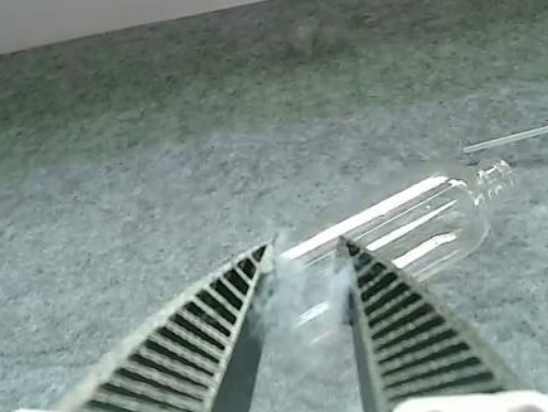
Prompt: How far away does the carpet at [83, 195] sit from the point where this was shot?
Response: 33.6cm

Prompt: What's the camera depth reading for the point at [413, 411]?
Response: 8.0cm

Prompt: Camera distance of the point at [505, 47]?
Response: 33.3cm

Prompt: Can you tell how far the point at [381, 8] is from the camera?
Response: 39.9cm

